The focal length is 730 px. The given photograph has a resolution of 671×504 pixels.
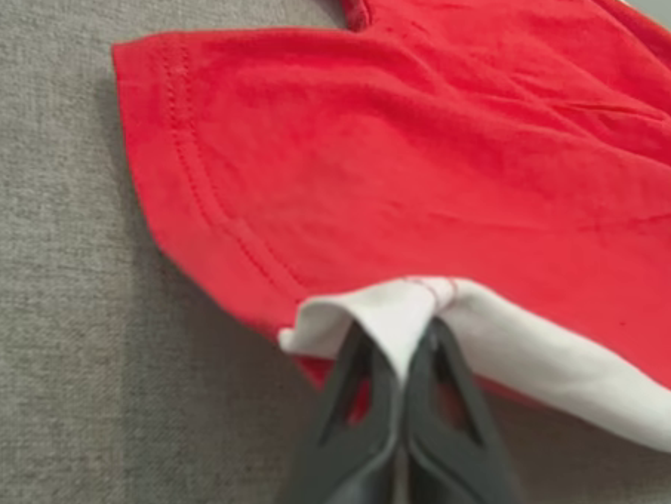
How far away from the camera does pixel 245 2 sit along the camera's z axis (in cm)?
23.5

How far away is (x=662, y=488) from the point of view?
8.21 inches

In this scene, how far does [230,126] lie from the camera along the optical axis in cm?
19.0

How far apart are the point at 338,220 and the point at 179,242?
4.1cm

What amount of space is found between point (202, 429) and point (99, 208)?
0.053 meters

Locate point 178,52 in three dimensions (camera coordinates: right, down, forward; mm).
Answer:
(-40, -51, 192)

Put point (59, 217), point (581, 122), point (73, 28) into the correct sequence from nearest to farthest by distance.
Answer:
1. point (59, 217)
2. point (73, 28)
3. point (581, 122)

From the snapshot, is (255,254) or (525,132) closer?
(255,254)

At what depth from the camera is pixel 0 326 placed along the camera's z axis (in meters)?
0.139

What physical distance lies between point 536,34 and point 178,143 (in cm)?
17.0

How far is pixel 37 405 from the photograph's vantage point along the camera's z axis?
135 mm

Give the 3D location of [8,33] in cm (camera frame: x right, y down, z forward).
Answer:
(-7.7, -5.2, 18.0)

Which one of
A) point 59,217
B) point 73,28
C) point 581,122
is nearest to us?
point 59,217

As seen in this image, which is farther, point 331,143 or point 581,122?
point 581,122

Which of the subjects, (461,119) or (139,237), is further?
(461,119)

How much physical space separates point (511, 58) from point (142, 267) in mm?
174

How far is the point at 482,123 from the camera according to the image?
22.1 centimetres

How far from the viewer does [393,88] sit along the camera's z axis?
8.46 inches

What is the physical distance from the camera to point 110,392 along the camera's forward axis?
5.65 inches

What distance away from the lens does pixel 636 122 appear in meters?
0.268

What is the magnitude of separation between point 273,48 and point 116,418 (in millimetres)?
111

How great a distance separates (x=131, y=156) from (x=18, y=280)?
41mm

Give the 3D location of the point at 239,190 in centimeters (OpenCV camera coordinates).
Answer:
(-2.3, -1.5, 18.0)
